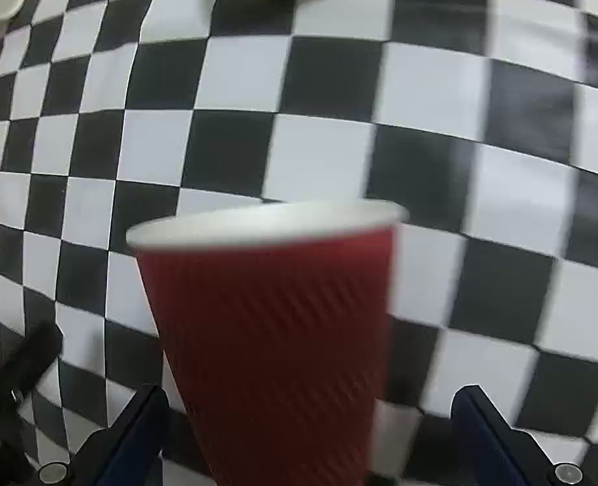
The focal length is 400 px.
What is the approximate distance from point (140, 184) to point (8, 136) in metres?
0.15

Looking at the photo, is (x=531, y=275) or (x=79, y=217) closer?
(x=531, y=275)

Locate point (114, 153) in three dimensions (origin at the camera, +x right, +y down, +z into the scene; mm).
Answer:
(-105, -52, 210)

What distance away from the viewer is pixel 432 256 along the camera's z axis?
0.17 metres

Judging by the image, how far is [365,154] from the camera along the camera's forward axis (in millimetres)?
171

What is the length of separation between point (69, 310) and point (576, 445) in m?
0.30

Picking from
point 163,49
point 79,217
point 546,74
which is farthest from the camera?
point 79,217

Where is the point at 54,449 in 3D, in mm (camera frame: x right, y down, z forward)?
(-199, 160, 249)

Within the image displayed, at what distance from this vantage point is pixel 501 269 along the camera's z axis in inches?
6.17

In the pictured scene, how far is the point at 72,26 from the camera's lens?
0.718ft

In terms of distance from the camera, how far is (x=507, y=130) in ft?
0.50

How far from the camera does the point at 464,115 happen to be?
15.7 centimetres

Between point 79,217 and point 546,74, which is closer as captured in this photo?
point 546,74

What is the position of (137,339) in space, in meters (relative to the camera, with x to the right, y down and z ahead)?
(-0.093, 0.053, 0.212)

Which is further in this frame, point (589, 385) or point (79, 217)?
point (79, 217)

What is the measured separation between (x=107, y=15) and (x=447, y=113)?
0.21 m

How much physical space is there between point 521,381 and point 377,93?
0.14 m

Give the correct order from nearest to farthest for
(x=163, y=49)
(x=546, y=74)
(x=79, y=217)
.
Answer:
(x=546, y=74) → (x=163, y=49) → (x=79, y=217)

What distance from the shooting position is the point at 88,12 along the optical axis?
0.21m

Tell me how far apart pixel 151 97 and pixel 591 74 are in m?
0.22

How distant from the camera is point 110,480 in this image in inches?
2.87

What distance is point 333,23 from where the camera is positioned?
170 millimetres

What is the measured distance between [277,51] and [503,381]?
187 millimetres
